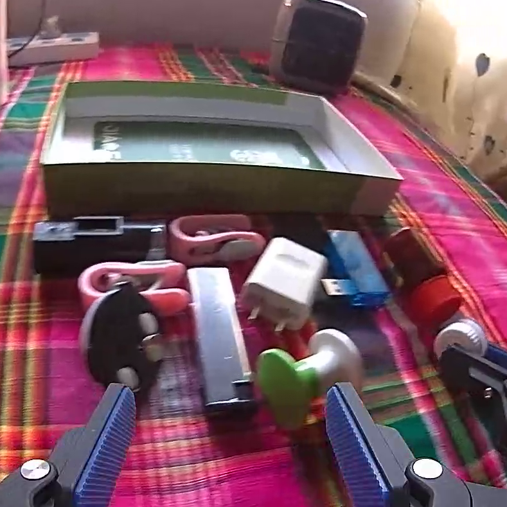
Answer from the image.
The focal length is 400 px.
In a coordinate system for this image where y increases upward, would the white charger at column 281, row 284 get a lower y value than the power strip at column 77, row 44?
yes
If the white charger and the power strip swapped places, would the white charger end up farther from the camera than it is now?
yes
After the white charger and the power strip trade places, the power strip ends up on which side of where it started in the image, right or left?
right
Would a coin placed midway between the white charger and the power strip be on the right of the power strip in the photo?
yes
If the green box at column 124, row 146 were pushed sideways toward the image's middle, would it go left or right?
right
Treating the image as a 2D array with row 0 at the bottom, is the white charger in a higher-numbered row than the power strip?
no
